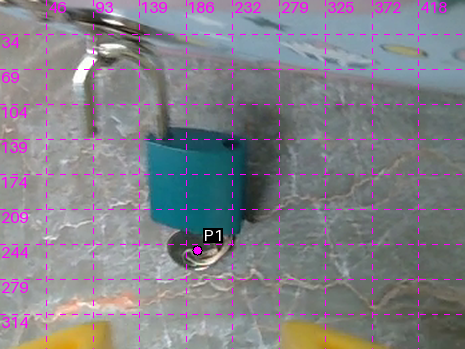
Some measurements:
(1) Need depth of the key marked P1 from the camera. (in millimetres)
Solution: Around 148 mm
